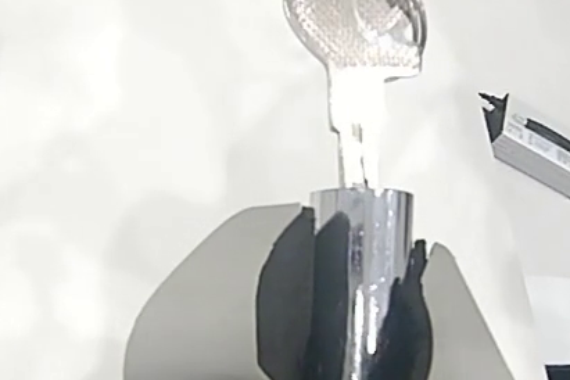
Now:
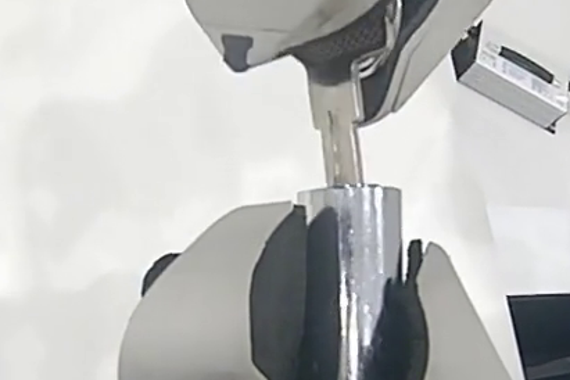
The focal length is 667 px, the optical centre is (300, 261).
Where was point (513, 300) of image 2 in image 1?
[550, 369]
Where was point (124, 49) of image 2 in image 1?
[188, 128]
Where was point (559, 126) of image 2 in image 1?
out of view
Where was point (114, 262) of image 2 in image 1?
hidden
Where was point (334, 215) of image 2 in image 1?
moved
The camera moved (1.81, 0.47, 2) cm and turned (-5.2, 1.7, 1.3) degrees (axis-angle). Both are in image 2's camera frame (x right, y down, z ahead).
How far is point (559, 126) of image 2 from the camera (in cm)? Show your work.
Match in image 1: out of view, so can't triangulate
Depth ≈ 152.2 cm
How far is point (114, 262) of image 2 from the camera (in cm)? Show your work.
Match in image 1: hidden, so can't triangulate
Depth ≈ 32.9 cm
